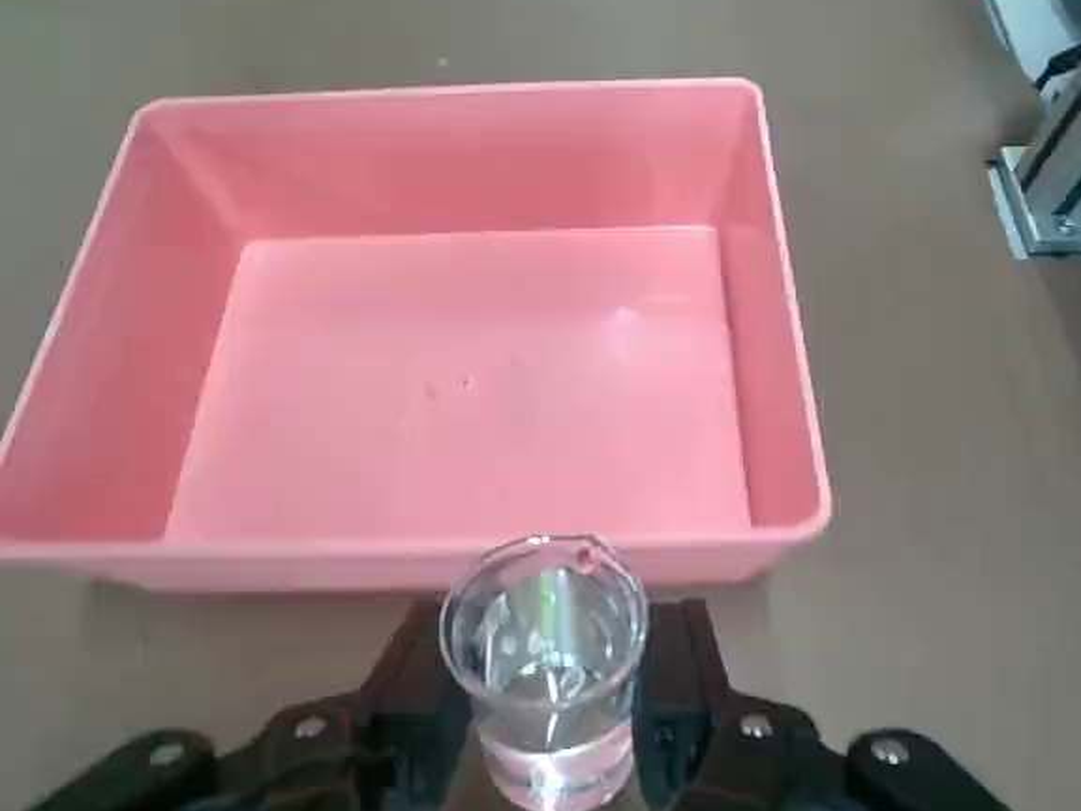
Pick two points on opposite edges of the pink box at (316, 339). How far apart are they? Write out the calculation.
True span ≈ 31.8 cm
Edges: (41, 346), (803, 329)
Apparent span = √((803 − 41)² + (346 − 329)²) = 762 px
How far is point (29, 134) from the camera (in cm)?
50.9
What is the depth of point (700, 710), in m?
0.108
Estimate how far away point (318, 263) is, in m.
0.446
